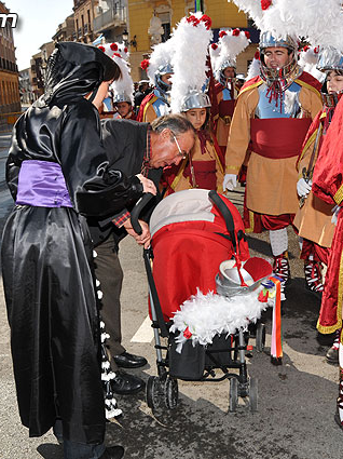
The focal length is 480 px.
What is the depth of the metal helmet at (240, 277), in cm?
283.2
